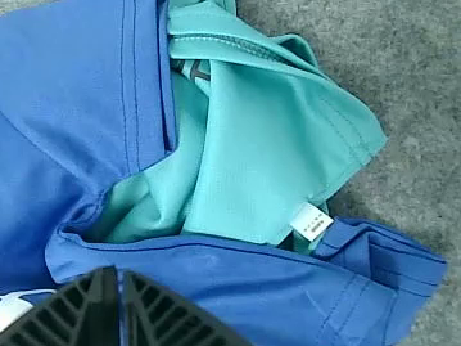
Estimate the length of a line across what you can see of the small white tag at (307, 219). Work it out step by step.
True size ≈ 1.4 cm
Edge pixels: (297, 212), (323, 231)
Apparent size = √((323 − 297)² + (231 − 212)²) = 32 px
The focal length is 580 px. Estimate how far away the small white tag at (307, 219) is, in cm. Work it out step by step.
Distance from the camera = focal length × true size / apparent size = 580 × 1.4 / 32 = 25.4 cm
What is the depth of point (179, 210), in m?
0.263
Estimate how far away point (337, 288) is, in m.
0.247
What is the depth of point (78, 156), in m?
0.260
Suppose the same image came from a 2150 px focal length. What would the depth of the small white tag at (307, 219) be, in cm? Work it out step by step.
Distance from the camera = focal length × true size / apparent size = 2150 × 1.4 / 32 = 94.1 cm
